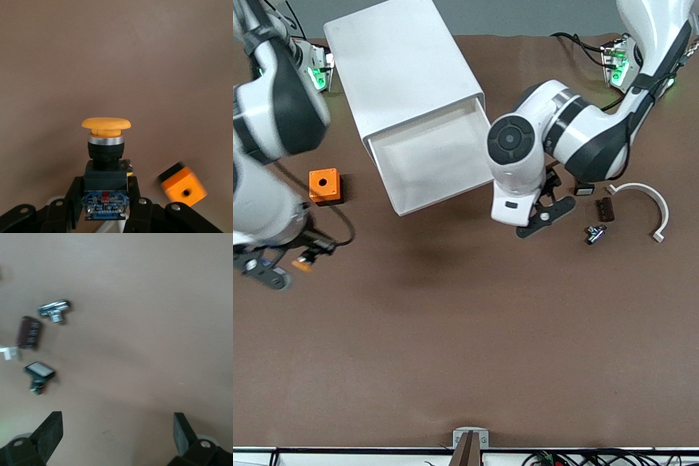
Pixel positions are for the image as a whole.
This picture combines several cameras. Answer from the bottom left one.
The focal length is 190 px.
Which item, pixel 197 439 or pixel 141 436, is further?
pixel 141 436

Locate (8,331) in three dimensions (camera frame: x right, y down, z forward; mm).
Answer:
(-228, -38, 415)

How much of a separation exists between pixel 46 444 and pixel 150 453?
297 millimetres

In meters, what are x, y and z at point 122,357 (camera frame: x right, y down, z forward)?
(0.011, 0.015, 0.346)

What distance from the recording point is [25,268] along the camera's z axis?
0.38 meters

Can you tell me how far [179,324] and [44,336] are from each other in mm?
263

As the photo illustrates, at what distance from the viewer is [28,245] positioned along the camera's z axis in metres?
0.37

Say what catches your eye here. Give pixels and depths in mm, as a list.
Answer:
- metal fitting (54,311): 353 mm
- dark brown block (30,332): 374 mm

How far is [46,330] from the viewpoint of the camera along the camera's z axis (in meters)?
0.39

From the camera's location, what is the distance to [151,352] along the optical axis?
1.073ft

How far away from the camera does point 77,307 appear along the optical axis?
0.36m

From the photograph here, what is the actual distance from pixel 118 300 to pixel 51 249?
0.519 ft

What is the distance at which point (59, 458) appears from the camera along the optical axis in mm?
434

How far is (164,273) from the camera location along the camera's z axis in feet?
0.98

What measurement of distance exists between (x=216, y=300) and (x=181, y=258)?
0.09 metres

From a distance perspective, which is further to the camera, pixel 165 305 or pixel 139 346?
pixel 139 346

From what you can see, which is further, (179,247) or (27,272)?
(27,272)

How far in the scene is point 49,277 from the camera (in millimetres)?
364
